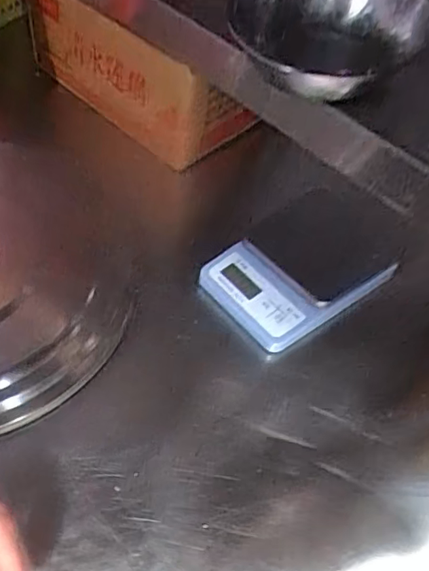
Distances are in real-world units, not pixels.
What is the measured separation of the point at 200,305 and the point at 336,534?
0.34 meters

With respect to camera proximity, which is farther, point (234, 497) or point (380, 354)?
point (380, 354)

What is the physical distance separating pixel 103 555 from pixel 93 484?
0.09 metres

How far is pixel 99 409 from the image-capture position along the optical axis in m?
0.64

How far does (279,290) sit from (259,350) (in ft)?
0.28

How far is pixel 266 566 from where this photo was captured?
1.712 feet

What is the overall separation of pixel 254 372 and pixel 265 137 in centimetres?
42.3

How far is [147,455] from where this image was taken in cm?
58.9

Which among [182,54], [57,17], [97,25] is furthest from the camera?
[57,17]

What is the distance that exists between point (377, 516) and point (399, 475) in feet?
0.22

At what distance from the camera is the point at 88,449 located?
0.59 m

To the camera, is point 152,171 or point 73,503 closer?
point 73,503

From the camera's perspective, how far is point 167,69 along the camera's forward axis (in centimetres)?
81.9

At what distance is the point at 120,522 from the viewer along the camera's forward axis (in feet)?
1.74

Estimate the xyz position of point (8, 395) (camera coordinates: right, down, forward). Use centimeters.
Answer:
(-25.4, 13.3, 60.4)

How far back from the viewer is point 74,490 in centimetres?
54.6

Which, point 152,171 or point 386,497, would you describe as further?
point 152,171

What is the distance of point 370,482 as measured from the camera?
61.0cm

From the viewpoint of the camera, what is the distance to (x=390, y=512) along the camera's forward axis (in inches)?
22.95

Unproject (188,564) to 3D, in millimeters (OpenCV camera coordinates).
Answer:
(-23, 300, 512)

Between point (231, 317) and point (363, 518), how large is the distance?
303 mm

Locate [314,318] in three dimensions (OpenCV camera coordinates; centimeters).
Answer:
(12.2, 5.3, 71.9)

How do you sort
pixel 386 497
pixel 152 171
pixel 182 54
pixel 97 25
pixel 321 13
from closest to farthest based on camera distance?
pixel 386 497, pixel 321 13, pixel 182 54, pixel 97 25, pixel 152 171
